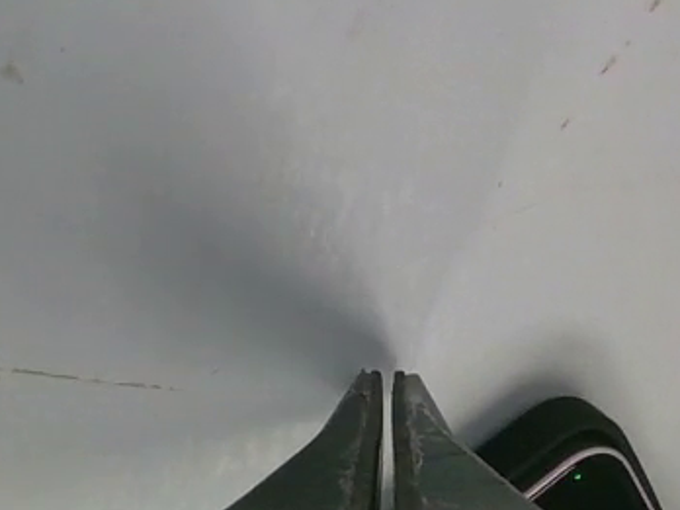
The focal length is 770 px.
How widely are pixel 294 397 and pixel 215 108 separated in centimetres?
5.6

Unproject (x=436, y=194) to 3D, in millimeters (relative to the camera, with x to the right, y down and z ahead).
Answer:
(19, -11, 146)

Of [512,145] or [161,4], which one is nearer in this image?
[161,4]

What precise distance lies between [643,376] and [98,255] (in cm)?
12.7

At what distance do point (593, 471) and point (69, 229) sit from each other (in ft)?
0.392

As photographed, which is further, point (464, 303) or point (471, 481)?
point (464, 303)

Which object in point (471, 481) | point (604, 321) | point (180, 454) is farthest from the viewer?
point (604, 321)

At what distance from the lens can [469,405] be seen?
0.535ft

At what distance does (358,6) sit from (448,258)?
5.0cm

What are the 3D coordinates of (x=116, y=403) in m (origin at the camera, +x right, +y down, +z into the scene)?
(-0.039, 0.026, 0.136)

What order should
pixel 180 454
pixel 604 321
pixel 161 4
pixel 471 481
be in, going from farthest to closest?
pixel 604 321, pixel 180 454, pixel 161 4, pixel 471 481

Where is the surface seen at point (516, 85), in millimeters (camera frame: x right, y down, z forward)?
(34, -32, 145)

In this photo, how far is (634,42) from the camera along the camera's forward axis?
151 mm

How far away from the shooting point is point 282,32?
129mm

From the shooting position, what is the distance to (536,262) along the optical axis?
158mm

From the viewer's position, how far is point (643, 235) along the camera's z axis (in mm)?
166

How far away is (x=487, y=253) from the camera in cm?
15.4

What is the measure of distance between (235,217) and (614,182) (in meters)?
0.081

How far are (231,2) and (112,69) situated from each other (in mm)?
21

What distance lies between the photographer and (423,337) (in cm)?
15.4

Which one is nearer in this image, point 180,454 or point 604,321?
point 180,454

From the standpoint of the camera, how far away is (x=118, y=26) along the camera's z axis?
0.120 metres

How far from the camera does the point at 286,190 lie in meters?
0.136
